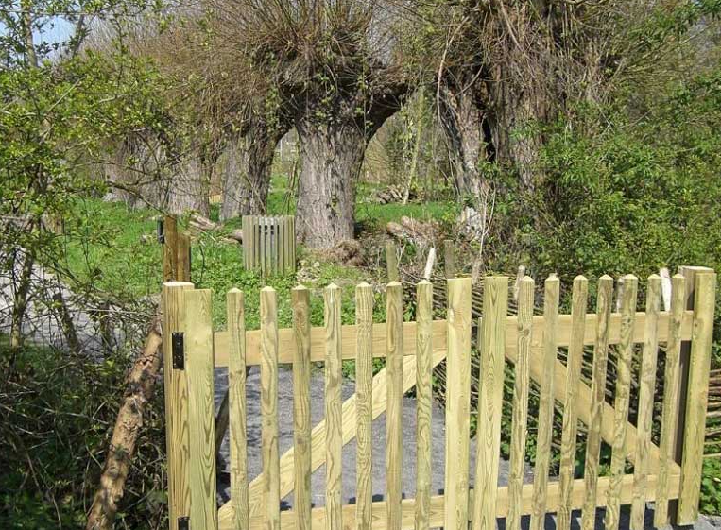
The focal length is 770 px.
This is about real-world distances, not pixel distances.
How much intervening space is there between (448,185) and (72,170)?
7263mm

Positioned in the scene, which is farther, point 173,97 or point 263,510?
point 173,97

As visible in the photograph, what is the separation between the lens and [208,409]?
319 centimetres

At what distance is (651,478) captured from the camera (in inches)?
158

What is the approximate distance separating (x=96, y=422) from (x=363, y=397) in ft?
4.82

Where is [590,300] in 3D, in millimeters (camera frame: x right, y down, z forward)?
(2071, 326, 7038)

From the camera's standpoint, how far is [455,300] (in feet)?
11.4

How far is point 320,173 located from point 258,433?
9.11 meters

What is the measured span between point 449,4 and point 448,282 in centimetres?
683

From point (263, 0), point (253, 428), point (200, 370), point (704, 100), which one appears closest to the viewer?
point (200, 370)

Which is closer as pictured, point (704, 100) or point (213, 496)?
point (213, 496)

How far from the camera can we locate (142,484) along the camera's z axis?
3.90 m

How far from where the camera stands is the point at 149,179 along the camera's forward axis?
196 inches

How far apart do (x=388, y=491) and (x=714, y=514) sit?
81.6 inches

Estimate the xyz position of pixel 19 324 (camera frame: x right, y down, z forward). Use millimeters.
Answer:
(-1712, 299, 3799)

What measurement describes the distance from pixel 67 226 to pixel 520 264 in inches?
201

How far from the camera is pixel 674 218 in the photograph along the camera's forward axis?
6385mm

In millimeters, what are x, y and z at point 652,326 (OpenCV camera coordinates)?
(1447, 306, 3877)

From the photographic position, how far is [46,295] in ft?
12.3

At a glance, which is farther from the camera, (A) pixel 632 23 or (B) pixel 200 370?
(A) pixel 632 23

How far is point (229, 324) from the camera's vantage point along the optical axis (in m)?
3.14

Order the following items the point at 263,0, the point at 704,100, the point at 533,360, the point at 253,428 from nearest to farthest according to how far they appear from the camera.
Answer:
the point at 533,360 < the point at 253,428 < the point at 704,100 < the point at 263,0

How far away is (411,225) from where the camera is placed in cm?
1361
